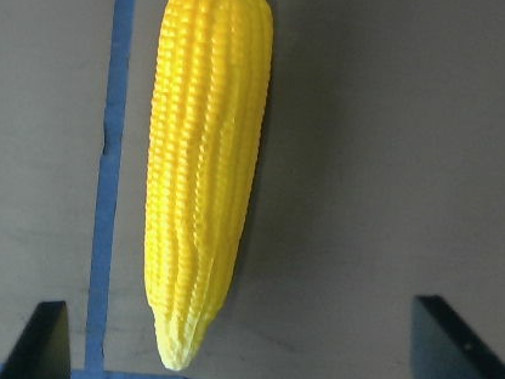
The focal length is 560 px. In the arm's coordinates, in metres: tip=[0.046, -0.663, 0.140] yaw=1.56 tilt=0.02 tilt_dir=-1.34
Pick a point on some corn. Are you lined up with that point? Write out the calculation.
Corn: pixel (206, 169)
Spot straight below the gripper: (223, 217)
Gap right in the picture: about -0.007 m
Gap up in the picture: about 0.022 m
Picture right, in the arm's axes = (cos(yaw), sin(yaw)) = (cos(1.56), sin(1.56)) = (0.011, 1.000)
Picture up, in the arm's axes = (-sin(yaw), cos(yaw)) = (-1.000, 0.011)
Move = gap right * picture right + gap up * picture up = -0.007 * (0.011, 1.000) + 0.022 * (-1.000, 0.011) = (-0.022, -0.007) m
Goal = tip + move = (0.046, -0.663) + (-0.022, -0.007) = (0.024, -0.670) m
Length of the move = sqrt((-0.022)^2 + (-0.007)^2) = 0.023 m
Lined up (within 0.02 m)? 0.023 >= 0.02, so no
